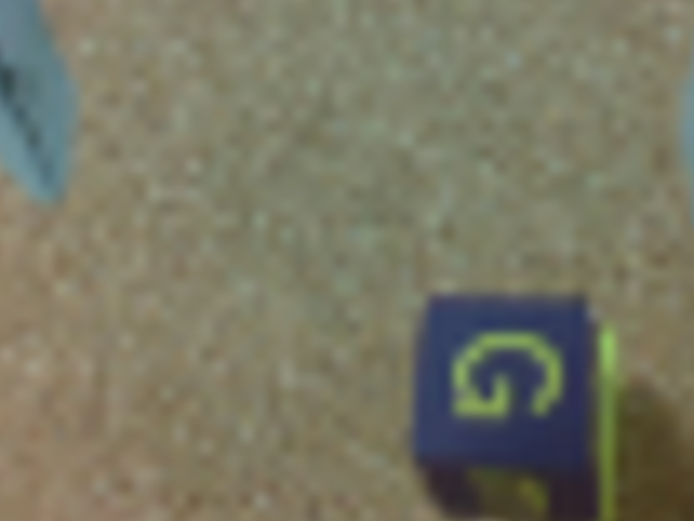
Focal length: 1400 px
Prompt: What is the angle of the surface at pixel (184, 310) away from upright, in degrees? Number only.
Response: 90

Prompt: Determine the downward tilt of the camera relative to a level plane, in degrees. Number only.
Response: 59

